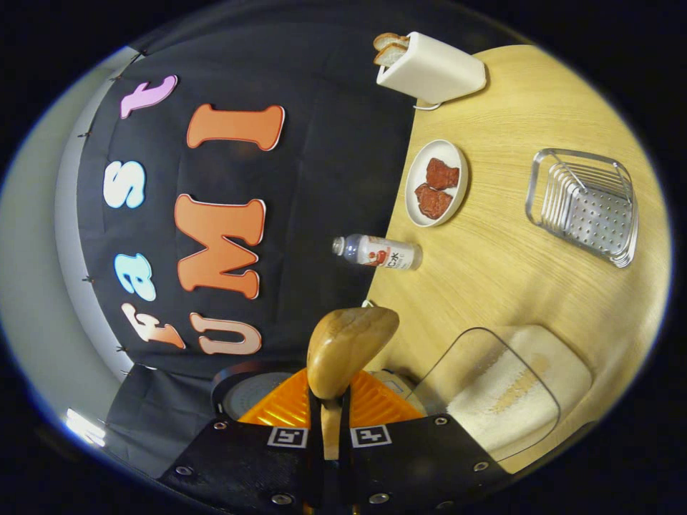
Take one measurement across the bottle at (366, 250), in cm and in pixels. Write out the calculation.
True size ≈ 18.3 cm
Opposite edges: (333, 245), (421, 259)
Size in pixels = √((421 − 333)² + (259 − 245)²) = 89 px
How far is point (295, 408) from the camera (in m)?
0.09
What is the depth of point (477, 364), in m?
0.25
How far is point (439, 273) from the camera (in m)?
0.39
